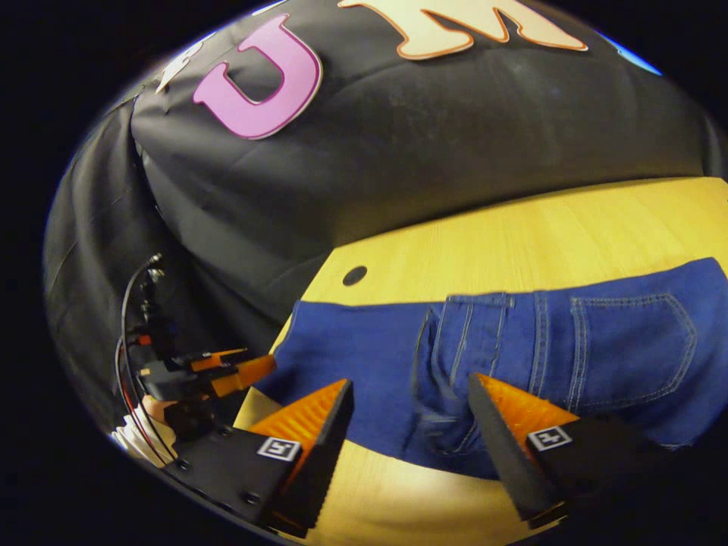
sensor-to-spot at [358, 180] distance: 0.439 m
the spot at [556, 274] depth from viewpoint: 0.239 m
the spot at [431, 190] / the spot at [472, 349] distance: 0.341 m
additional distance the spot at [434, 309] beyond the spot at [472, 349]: 0.076 m
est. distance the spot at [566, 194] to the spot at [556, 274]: 0.233 m
